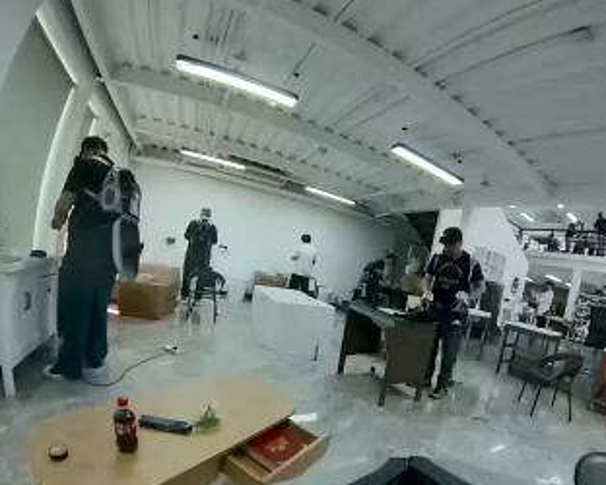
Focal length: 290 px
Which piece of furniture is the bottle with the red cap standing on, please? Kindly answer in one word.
Table

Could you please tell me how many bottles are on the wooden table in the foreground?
One bottle

Which sits in front relative to the camera, the point at (x=255, y=251) or the table at pixel (x=158, y=460)?
The table at pixel (x=158, y=460)

How far does the camera sit from the point at (x=412, y=86)? No need to be exact.
Around 2.4 meters

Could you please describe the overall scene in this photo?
This is a large indoor room with white walls, a glossy floor and long ceiling lights, where several people are standing or working. In the foreground there is a light wooden table with a few items on it and an open drawer. Further back there are other tables, chairs, a cardboard box and a white block-shaped object.

Out of the point at (x=420, y=344) and the point at (x=373, y=237), which is closer in?
The point at (x=420, y=344)

